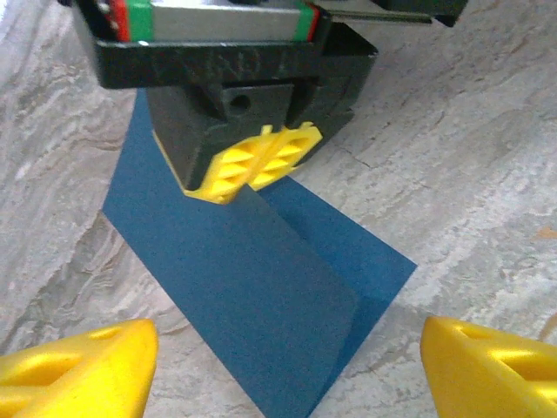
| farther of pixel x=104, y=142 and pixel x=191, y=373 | pixel x=104, y=142 |
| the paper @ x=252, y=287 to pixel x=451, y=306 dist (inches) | 3.1 |
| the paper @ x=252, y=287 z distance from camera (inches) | 5.8 |
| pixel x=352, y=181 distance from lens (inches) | 5.9 |
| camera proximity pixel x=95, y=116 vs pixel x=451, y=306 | pixel x=451, y=306 |
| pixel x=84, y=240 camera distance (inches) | 10.3 |
